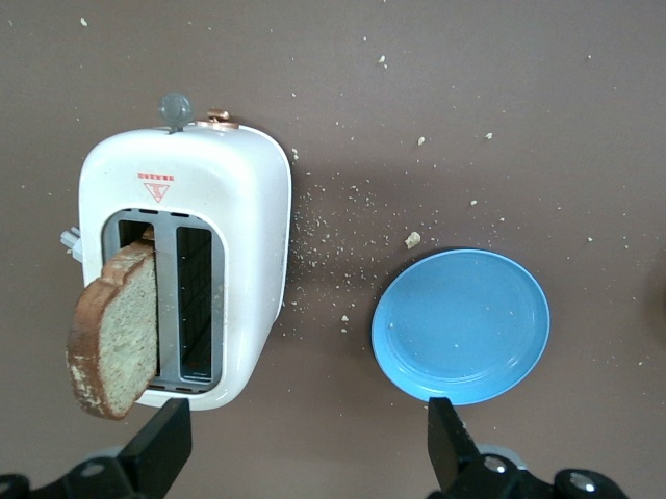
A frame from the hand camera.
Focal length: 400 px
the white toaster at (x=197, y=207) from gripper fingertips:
6.5 inches
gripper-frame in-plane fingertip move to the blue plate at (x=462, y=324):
6.2 inches to the right; 1.9 inches down
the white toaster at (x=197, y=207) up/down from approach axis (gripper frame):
3.3 inches up
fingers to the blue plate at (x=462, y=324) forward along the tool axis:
11.9 inches
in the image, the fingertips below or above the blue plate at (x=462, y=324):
below
